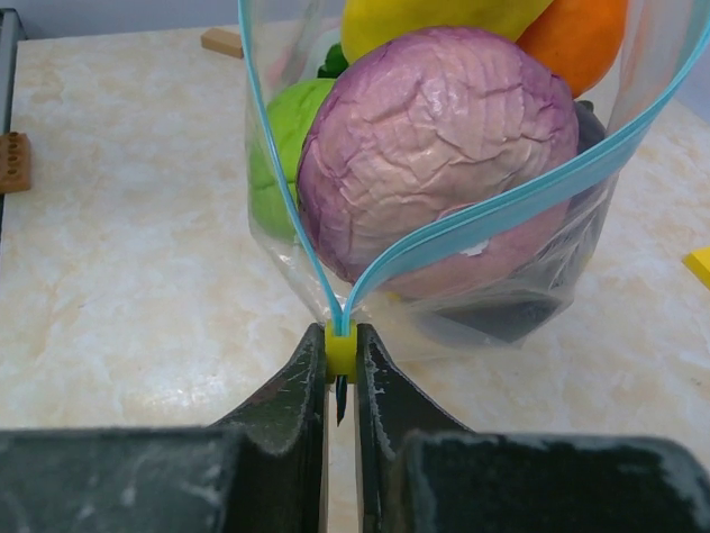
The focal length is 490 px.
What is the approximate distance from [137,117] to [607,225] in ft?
1.440

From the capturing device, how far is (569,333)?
348 millimetres

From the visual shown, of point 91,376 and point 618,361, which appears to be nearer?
point 91,376

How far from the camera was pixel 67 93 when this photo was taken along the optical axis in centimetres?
46.7

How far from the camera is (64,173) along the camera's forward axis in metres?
0.400

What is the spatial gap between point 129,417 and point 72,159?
0.247 meters

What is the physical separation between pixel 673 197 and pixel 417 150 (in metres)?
0.438

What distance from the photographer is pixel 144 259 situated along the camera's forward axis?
1.162 feet

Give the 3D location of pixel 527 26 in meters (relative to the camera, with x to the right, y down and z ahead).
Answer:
(0.059, -0.081, 0.164)

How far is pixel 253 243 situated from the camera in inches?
14.67

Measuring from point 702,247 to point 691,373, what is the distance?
139 millimetres

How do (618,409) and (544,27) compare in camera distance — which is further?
(618,409)

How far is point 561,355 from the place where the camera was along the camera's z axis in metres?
0.336

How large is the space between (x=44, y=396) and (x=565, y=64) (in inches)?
12.57

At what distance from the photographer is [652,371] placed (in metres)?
0.334

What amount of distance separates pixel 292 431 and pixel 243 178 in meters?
0.368

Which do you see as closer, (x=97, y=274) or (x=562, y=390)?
(x=562, y=390)

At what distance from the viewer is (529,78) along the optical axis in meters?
0.130

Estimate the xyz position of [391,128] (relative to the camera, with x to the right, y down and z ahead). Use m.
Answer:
(0.010, -0.036, 0.128)

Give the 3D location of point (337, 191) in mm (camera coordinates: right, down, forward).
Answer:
(-5, -21, 135)

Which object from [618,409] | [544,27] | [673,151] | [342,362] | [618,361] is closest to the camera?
[342,362]

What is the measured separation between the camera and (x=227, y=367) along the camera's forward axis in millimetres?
308

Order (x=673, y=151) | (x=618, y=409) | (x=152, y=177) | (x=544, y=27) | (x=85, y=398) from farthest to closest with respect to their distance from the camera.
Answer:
1. (x=673, y=151)
2. (x=152, y=177)
3. (x=618, y=409)
4. (x=85, y=398)
5. (x=544, y=27)
